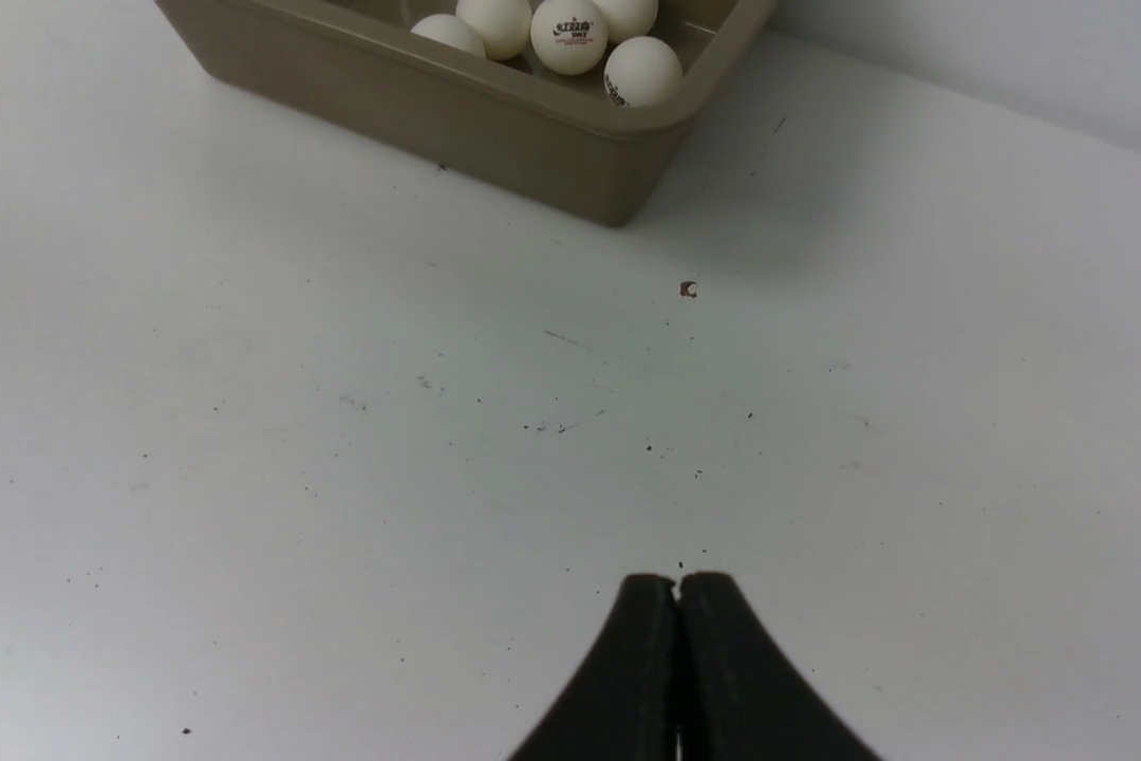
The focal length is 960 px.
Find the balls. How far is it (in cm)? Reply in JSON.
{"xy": [568, 33], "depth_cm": 48.1}
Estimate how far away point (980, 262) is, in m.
0.465
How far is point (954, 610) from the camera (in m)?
0.362
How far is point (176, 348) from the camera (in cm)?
39.8
